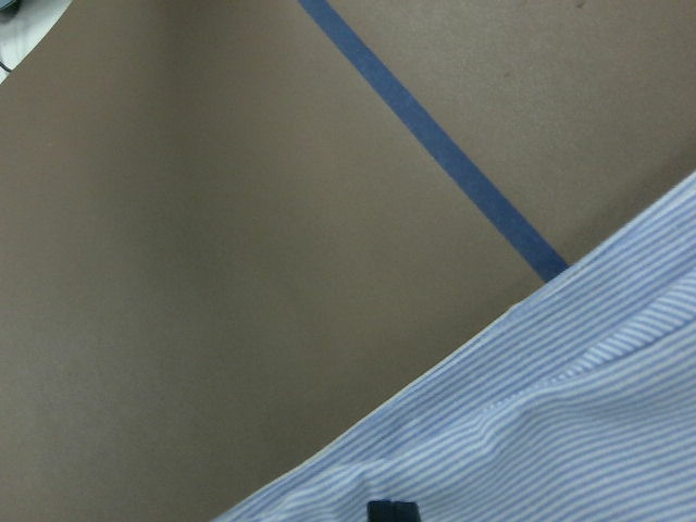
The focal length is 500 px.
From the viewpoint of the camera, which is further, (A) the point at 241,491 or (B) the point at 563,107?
(A) the point at 241,491

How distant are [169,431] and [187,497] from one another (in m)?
0.030

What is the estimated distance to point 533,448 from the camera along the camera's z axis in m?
0.169

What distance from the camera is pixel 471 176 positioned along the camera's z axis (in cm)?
19.7

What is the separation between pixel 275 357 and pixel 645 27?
0.628ft

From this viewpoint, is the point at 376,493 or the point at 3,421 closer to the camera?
the point at 376,493

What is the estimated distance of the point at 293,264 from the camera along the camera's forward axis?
219 mm

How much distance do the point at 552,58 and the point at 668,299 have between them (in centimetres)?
9.9

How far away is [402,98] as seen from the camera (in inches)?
8.39

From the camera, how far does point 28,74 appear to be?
11.92 inches

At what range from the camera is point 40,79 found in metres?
0.298

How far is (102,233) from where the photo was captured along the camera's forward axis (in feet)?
0.858

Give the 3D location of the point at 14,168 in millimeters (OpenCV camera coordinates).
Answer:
(-196, -54, 294)

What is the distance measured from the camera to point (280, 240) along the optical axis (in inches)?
8.79

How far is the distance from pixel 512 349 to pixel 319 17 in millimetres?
172

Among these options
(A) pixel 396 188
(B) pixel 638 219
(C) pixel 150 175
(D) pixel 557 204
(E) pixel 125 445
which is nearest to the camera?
(B) pixel 638 219

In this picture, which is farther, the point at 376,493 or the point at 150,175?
the point at 150,175

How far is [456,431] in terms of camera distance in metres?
0.178

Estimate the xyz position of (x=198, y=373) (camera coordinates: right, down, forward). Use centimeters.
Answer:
(-6.8, 5.2, 22.7)

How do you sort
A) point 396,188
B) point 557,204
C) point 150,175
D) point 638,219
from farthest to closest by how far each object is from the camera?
point 150,175
point 396,188
point 557,204
point 638,219

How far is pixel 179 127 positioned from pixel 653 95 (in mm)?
208

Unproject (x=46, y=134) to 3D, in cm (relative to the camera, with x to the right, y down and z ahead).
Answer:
(-17.5, -7.2, 28.9)

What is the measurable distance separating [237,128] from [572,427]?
7.46 inches
